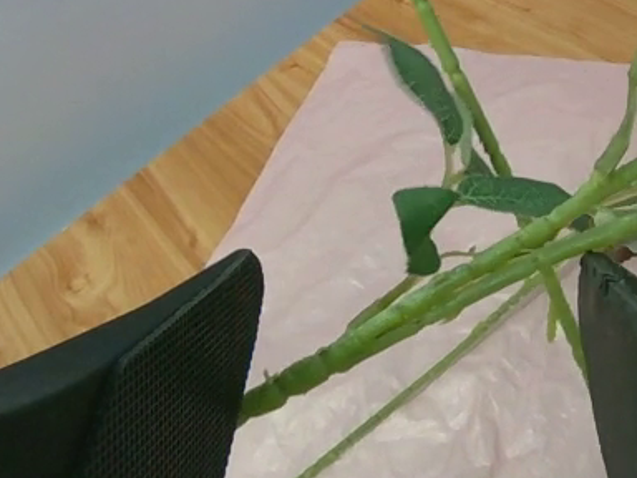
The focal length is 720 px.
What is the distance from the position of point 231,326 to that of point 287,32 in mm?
640

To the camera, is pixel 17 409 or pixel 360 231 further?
pixel 360 231

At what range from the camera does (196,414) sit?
4.51 inches

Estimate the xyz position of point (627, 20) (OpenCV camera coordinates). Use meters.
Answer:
(0.262, -0.185, 0.560)

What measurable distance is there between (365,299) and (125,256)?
8.72 inches

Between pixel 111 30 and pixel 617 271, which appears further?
pixel 111 30

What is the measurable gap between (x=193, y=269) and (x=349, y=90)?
0.667 ft

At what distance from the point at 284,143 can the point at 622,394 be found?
542 millimetres

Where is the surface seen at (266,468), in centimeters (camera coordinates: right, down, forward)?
(-3.0, 14.5, 48.0)

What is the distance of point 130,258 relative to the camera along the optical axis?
62.2cm

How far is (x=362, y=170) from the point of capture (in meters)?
0.580

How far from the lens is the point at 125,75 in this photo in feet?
2.193

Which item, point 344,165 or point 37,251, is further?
point 37,251

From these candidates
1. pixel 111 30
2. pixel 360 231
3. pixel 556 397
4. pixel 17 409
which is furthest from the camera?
pixel 111 30

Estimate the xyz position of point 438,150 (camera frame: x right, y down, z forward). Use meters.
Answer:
(0.097, -0.071, 0.561)

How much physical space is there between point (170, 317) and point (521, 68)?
0.524 metres

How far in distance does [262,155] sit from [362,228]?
0.435ft

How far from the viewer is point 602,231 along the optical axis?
0.421 feet

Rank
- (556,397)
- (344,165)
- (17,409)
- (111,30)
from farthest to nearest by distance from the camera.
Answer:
(111,30) → (344,165) → (556,397) → (17,409)

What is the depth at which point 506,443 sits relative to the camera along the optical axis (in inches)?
16.70

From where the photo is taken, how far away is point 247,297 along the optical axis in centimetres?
14.0

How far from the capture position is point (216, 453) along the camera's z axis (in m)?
0.124

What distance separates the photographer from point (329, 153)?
60.2 centimetres
